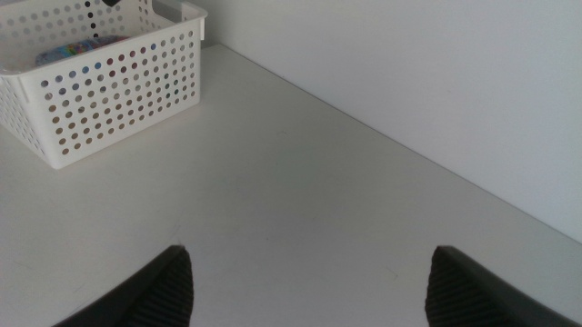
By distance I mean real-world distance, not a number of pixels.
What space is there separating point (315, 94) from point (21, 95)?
434mm

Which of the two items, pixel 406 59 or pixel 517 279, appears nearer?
pixel 517 279

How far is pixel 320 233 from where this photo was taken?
1.577ft

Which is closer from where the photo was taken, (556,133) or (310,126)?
(556,133)

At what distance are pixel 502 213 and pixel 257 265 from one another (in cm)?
33.0

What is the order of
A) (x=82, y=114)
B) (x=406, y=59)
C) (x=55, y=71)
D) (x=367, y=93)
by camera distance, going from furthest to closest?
(x=367, y=93) > (x=406, y=59) > (x=82, y=114) > (x=55, y=71)

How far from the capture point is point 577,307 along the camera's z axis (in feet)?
1.42

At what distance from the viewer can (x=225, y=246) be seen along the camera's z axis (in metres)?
0.45

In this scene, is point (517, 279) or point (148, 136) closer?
point (517, 279)

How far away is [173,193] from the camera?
1.675ft

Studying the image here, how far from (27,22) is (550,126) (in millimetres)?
683

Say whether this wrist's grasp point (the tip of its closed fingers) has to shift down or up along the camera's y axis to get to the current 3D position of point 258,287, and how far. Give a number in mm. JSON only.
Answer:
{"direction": "down", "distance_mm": 92}

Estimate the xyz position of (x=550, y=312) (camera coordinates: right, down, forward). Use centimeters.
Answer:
(5.3, 2.9, 8.2)

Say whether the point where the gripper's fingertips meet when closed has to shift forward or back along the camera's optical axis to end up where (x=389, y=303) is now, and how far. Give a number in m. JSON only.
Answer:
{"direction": "forward", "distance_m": 0.298}

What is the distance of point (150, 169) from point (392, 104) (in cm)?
35.6

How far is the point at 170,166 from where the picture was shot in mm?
547

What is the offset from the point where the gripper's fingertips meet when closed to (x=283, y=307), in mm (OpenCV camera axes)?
(-9, 107, 284)

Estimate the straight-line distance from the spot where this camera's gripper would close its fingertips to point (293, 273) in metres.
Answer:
0.33

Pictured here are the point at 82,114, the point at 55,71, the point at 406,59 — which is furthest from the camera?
the point at 406,59

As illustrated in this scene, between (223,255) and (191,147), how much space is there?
198 millimetres

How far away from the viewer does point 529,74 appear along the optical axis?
18.24 inches

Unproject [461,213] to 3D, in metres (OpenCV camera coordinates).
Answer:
(0.227, 0.062, 0.530)

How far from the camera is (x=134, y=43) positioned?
20.09 inches

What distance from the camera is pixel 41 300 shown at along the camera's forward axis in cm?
38.3

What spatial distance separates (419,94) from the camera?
0.57 meters

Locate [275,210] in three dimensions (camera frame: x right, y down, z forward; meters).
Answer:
(-0.011, 0.055, 0.503)

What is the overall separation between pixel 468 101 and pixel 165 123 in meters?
0.43
